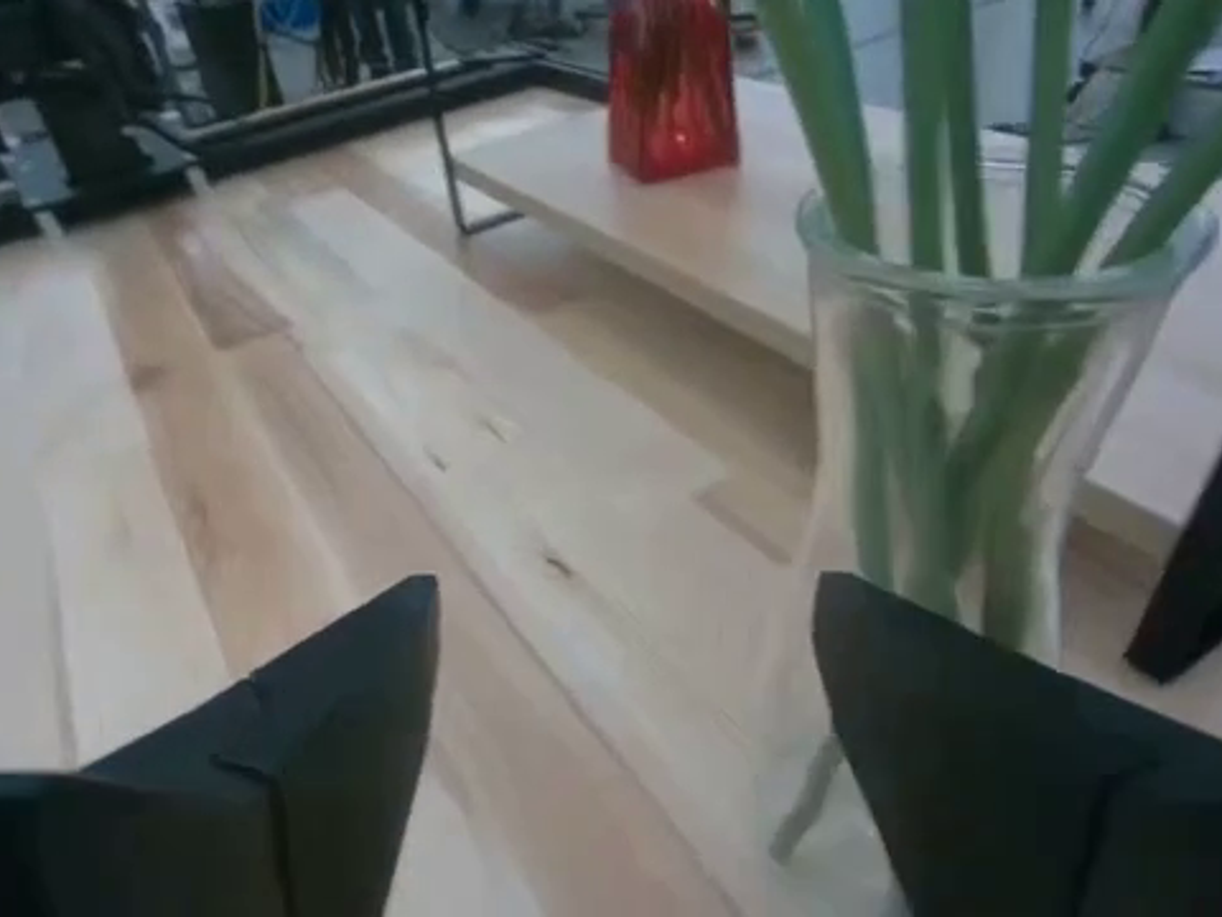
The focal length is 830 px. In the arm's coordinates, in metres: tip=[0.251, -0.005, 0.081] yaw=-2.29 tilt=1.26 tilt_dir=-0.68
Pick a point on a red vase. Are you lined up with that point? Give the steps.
Red vase: at (675, 131)
Where the gripper would land if lowered vertically: below the image
Offset right in the image ≈ 0.041 m
Offset up in the image ≈ 0.322 m
Image right, in the arm's axes = (cos(yaw), sin(yaw)) = (cos(-2.29), sin(-2.29)) = (-0.659, -0.752)
Image up, in the arm's axes = (-sin(yaw), cos(yaw)) = (0.752, -0.659)
Move = offset right × image right + offset up × image up = 0.041 × (-0.659, -0.752) + 0.322 × (0.752, -0.659) = (0.215, -0.243) m
New position = tip + move = (0.251, -0.005) + (0.215, -0.243) = (0.466, -0.248) m
Distance to move = √(0.215² + (-0.243)²) = 0.324 m
Lined up (within 0.02 m)? 0.324 ≥ 0.02, so no
